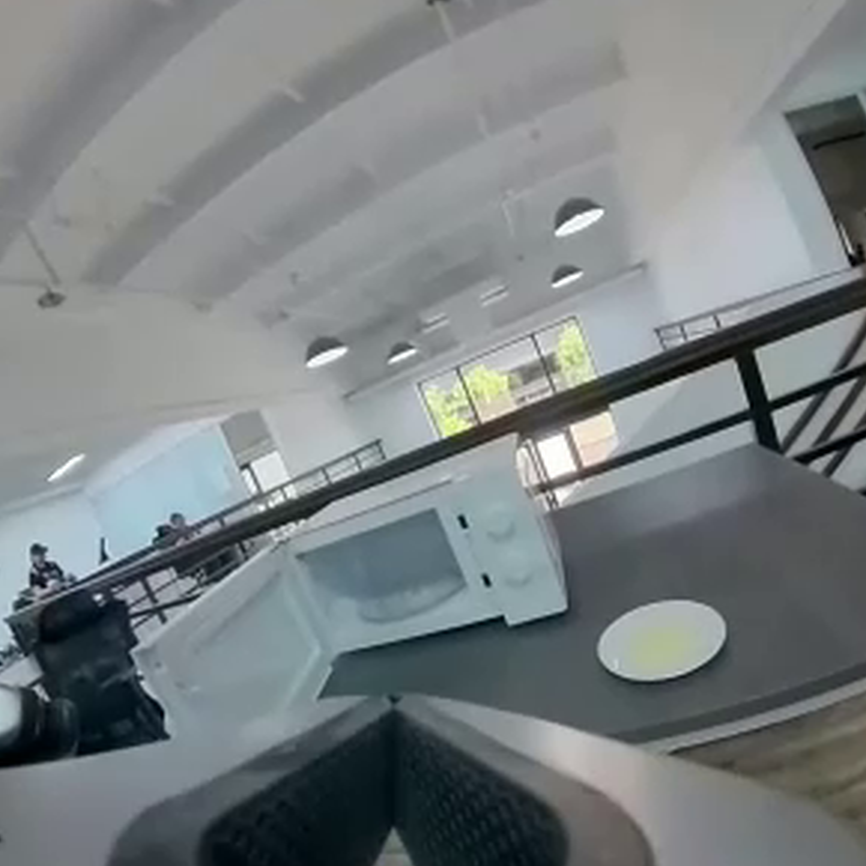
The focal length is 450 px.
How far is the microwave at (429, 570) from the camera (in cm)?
77.9
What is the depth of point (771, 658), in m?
0.380
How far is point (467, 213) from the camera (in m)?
5.066
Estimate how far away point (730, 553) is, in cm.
60.1
